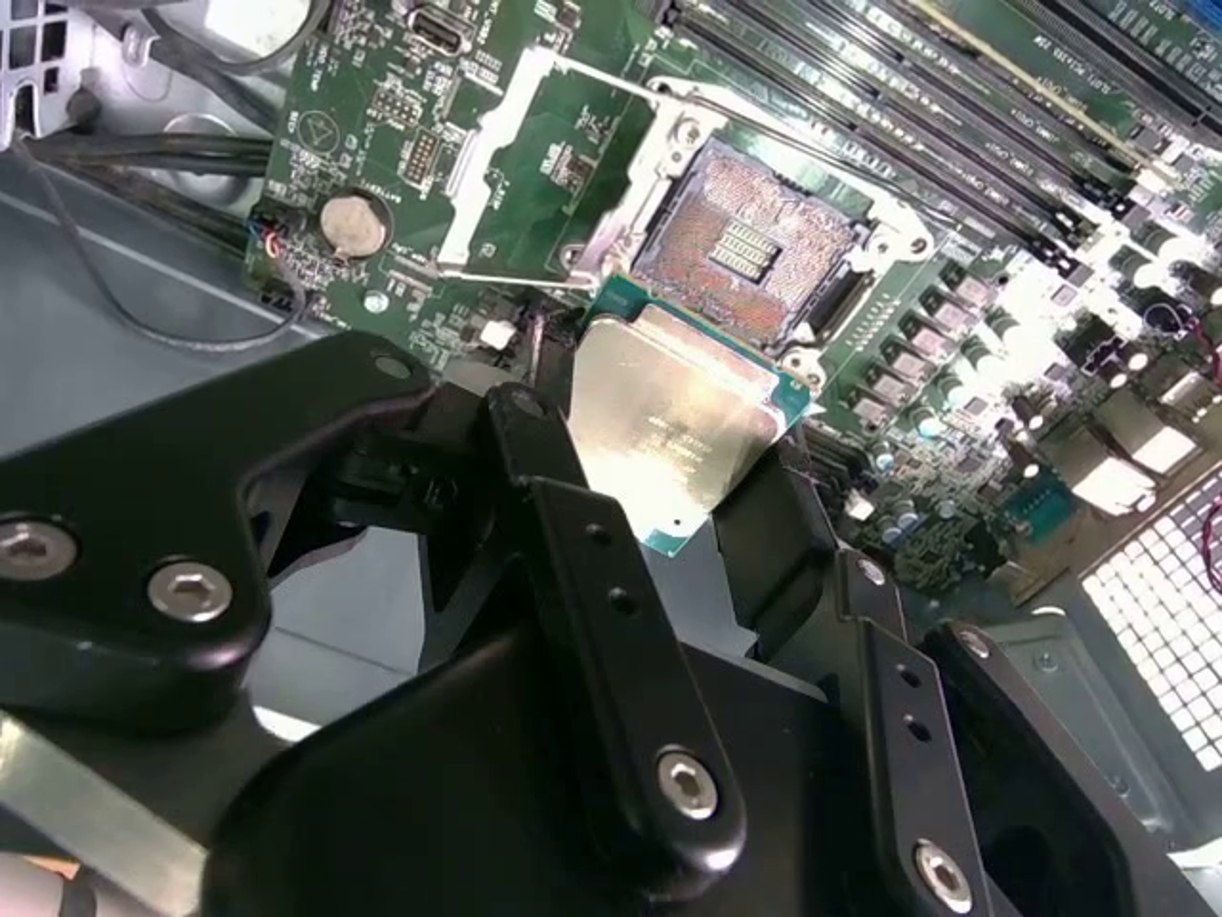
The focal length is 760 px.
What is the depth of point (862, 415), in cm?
26.9
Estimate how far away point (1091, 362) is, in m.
0.249
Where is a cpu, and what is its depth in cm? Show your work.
Pixel: (678, 419)
Opposite edges: (574, 371), (744, 474)
Size in pixels = sqrt((744 - 574)^2 + (474 - 371)^2) = 199 px
Physical size: about 4.0 cm
Depth = focal length * physical size / size in pixels = 760 * 4.0 / 199 = 15.3 cm
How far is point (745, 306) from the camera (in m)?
0.250
